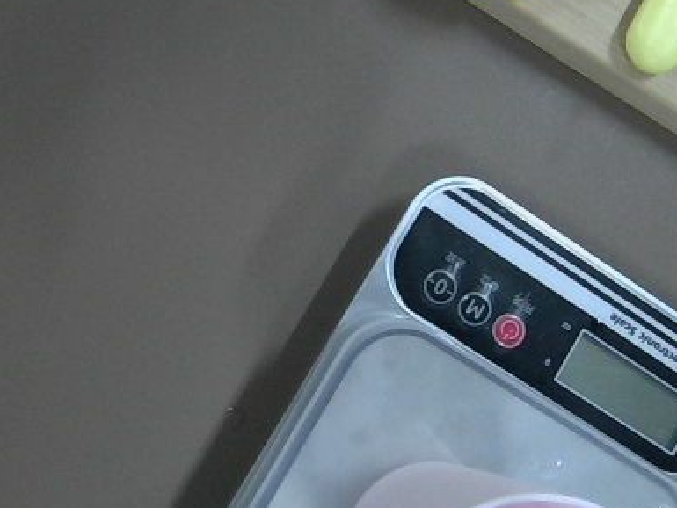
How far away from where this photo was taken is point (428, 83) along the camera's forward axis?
0.302 meters

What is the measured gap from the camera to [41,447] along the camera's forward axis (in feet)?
0.900

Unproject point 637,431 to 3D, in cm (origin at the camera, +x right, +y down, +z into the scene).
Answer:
(10.7, 6.4, 29.7)

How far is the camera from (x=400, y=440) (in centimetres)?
26.2

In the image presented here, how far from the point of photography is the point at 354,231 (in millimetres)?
297

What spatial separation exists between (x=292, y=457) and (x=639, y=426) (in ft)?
0.424

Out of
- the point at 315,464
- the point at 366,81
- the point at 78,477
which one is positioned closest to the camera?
the point at 315,464

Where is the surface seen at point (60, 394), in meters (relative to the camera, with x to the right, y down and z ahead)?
(-0.095, 0.048, 0.276)

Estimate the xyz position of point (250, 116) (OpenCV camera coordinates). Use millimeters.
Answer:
(-31, -48, 289)

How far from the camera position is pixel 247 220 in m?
0.289

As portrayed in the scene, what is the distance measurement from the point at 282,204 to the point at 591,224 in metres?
0.119

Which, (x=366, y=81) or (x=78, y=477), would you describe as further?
(x=366, y=81)

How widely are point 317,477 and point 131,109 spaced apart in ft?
0.455

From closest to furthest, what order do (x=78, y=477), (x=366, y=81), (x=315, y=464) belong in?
(x=315, y=464) < (x=78, y=477) < (x=366, y=81)

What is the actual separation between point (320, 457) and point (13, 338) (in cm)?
11.2

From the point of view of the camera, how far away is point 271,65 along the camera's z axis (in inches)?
11.44

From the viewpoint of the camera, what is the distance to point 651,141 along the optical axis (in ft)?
1.055

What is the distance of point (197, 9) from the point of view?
285mm

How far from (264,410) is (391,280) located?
6.5cm

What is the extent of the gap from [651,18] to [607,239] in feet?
0.267

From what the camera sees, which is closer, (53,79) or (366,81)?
(53,79)

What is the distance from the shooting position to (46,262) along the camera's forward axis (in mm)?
275
